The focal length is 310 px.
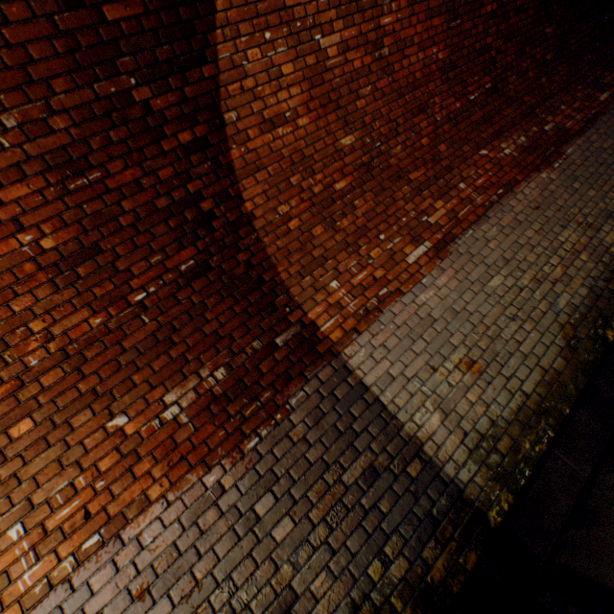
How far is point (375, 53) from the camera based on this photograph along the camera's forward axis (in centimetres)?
355

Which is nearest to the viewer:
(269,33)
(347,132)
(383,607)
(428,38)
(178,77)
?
(383,607)

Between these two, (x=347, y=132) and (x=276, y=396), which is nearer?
(x=276, y=396)

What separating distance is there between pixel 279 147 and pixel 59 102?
5.71 ft

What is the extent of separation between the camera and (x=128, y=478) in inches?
82.0

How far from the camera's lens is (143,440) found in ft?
7.19

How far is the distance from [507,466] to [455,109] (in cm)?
433

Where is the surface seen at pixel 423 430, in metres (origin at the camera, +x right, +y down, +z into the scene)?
(0.89, 0.94, 2.34)

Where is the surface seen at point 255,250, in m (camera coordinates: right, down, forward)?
(-0.48, -0.53, 2.90)

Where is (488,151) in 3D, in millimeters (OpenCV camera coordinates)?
(2408, -2065, 4066)

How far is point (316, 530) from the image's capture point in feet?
6.57

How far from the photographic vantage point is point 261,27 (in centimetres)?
276

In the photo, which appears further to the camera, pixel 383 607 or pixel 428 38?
pixel 428 38

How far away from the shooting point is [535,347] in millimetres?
2727

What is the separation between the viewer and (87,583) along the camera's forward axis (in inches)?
71.7

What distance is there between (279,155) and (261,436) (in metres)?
2.61

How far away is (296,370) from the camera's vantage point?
2.51 meters

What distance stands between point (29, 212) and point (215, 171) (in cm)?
142

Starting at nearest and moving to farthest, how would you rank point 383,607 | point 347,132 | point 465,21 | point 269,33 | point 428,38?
1. point 383,607
2. point 269,33
3. point 347,132
4. point 428,38
5. point 465,21

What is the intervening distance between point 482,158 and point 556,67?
3097mm

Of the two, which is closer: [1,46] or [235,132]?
[1,46]

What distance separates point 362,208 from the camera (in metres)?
3.34

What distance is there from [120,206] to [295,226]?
1.51 m
